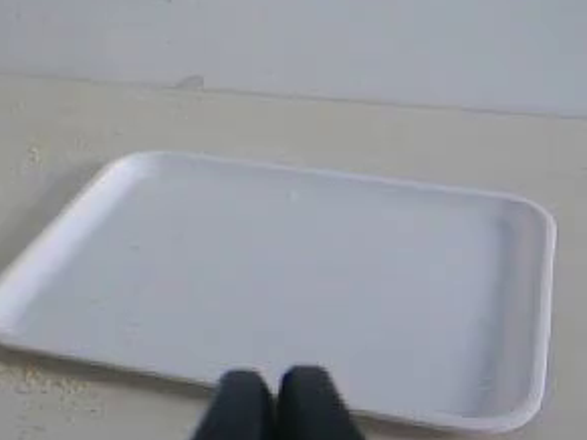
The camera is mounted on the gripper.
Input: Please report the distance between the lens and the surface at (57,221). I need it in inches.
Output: Estimated at 21.4 inches.
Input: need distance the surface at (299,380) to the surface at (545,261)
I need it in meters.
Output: Around 0.420 meters, point to point.
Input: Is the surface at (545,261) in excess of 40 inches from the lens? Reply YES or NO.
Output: NO
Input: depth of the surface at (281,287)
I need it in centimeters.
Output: Close to 50.6 centimeters.
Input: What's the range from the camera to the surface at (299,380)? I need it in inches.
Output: 4.4 inches, roughly.
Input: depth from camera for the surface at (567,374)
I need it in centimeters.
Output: 45.0 centimeters.
